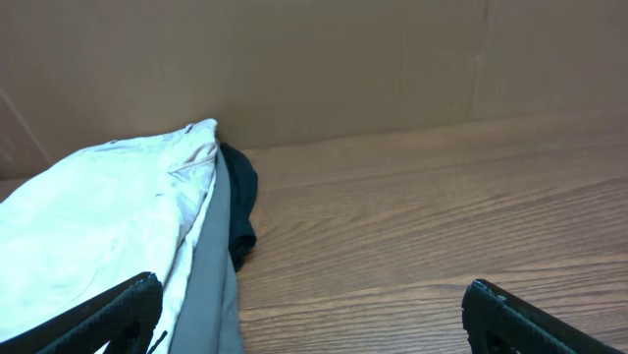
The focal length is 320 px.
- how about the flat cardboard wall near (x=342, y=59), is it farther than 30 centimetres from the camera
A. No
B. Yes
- B
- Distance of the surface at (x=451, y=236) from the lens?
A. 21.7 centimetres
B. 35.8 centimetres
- B
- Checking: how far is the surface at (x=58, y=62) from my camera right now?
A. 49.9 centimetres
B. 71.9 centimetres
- A
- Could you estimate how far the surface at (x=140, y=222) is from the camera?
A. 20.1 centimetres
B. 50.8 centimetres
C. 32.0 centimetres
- C
